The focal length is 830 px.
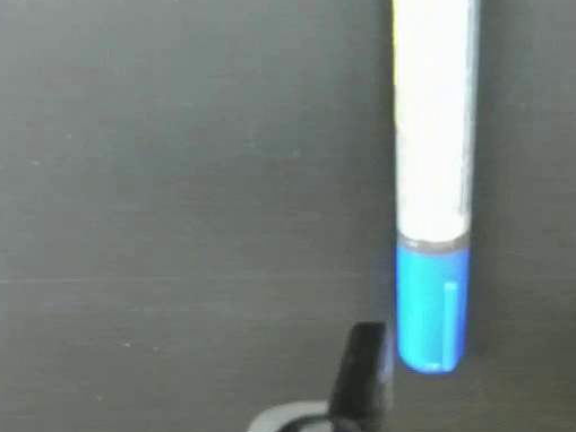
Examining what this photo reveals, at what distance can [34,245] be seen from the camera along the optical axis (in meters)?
0.220

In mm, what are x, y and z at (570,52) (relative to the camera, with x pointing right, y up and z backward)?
(67, 39, -192)

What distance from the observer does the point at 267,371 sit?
0.761 feet

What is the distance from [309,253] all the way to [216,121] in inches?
1.59

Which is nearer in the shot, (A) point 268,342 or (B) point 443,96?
(B) point 443,96

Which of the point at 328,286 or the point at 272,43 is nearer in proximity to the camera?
the point at 272,43

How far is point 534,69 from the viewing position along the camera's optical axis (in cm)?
19.4

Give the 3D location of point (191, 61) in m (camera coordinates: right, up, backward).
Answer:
(-0.021, 0.035, -0.199)

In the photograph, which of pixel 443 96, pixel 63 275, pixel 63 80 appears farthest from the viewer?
pixel 63 275

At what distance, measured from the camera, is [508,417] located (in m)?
0.235

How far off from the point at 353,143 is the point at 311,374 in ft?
0.224

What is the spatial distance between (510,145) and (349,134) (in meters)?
0.040

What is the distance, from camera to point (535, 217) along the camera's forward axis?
20.9 centimetres

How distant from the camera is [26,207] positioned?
0.216 metres

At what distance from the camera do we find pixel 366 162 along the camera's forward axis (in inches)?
8.11

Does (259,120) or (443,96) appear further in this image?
(259,120)

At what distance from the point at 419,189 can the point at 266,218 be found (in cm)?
4.1

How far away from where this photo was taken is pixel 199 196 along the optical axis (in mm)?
213

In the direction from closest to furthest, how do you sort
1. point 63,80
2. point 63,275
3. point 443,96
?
point 443,96 → point 63,80 → point 63,275

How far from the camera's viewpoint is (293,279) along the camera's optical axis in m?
0.220

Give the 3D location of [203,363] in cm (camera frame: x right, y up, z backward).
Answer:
(-2.2, -4.0, -23.2)

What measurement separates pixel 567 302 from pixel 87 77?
0.133 m

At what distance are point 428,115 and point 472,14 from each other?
0.024 metres
